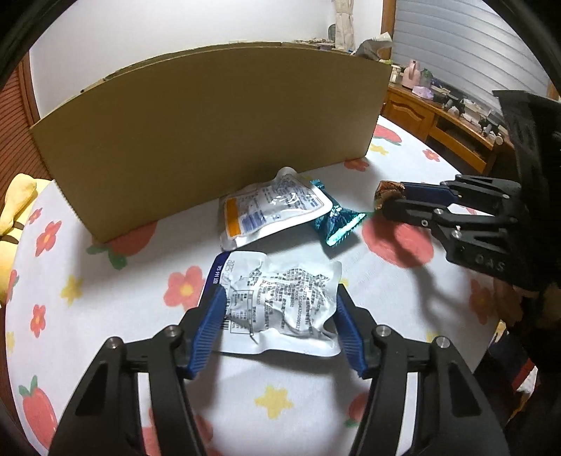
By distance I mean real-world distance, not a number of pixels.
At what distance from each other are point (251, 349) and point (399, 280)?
112mm

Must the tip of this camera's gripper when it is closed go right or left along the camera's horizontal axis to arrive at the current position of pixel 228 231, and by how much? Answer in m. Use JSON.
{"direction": "left", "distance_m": 0.036}

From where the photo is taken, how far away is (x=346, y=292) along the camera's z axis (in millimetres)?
104

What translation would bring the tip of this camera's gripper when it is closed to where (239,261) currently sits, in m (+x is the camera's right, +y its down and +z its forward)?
(-0.024, -0.017, 0.001)

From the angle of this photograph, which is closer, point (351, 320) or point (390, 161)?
point (351, 320)

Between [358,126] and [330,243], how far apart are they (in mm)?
132

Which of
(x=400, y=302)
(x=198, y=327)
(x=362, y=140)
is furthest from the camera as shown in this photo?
(x=362, y=140)

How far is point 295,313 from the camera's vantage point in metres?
0.102

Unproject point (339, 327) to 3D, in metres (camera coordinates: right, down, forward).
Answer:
(0.028, 0.044, 0.090)

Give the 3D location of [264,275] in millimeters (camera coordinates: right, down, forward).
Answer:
(-8, 24, 119)

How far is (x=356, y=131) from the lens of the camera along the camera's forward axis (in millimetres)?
196

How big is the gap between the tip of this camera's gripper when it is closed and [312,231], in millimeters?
55

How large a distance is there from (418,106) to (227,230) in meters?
1.335

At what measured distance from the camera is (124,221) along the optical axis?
143 millimetres

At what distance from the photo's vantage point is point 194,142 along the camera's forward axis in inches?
5.09

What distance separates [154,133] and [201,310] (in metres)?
0.108

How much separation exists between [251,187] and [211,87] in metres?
0.092

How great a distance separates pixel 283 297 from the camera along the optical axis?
0.107 m

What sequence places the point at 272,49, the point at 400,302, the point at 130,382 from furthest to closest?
1. the point at 400,302
2. the point at 272,49
3. the point at 130,382

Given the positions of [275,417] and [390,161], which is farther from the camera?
[390,161]

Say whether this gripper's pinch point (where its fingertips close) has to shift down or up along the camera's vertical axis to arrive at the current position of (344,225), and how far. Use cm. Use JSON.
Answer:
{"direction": "up", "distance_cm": 4.0}

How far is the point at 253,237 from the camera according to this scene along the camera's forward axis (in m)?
0.143

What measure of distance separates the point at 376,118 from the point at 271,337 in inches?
9.00

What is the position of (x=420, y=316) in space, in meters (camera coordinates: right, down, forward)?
(0.100, 0.059, 0.119)

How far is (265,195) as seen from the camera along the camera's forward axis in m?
0.157

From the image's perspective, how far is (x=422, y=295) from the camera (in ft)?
0.424

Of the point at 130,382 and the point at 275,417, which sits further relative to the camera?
the point at 275,417
